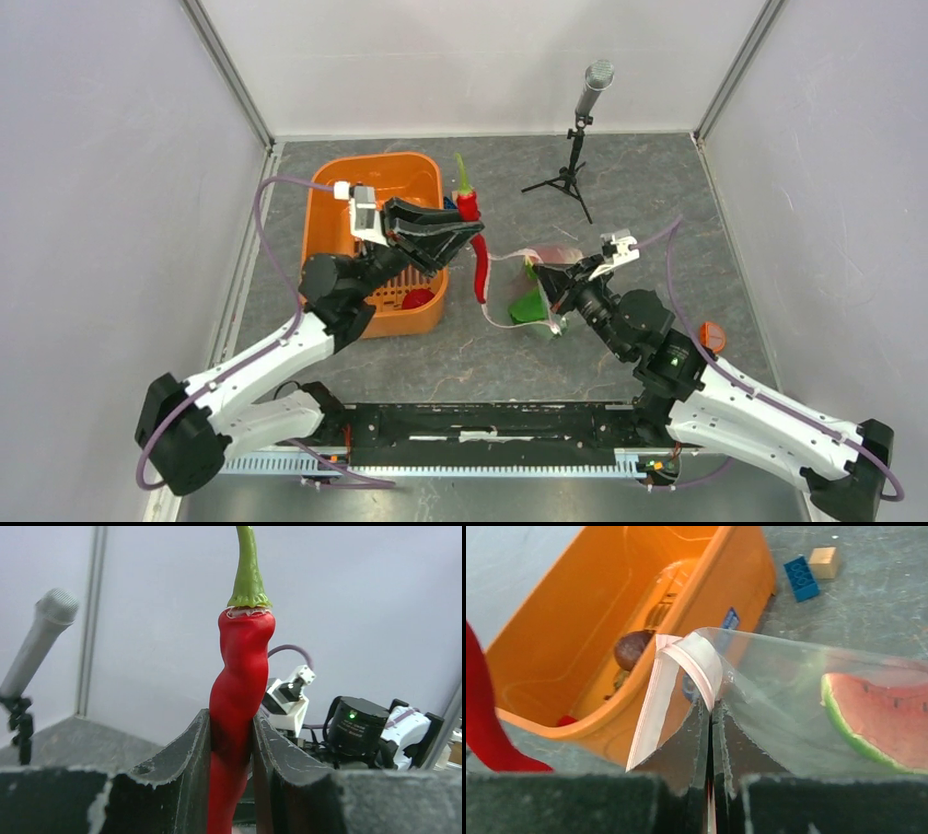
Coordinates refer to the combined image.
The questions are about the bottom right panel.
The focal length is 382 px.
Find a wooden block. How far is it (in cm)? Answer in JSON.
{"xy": [824, 561], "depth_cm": 48.9}
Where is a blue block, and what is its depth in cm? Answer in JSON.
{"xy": [800, 575], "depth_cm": 51.0}
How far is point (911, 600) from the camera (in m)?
0.43
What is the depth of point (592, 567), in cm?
56.2
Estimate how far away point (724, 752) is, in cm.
9.1
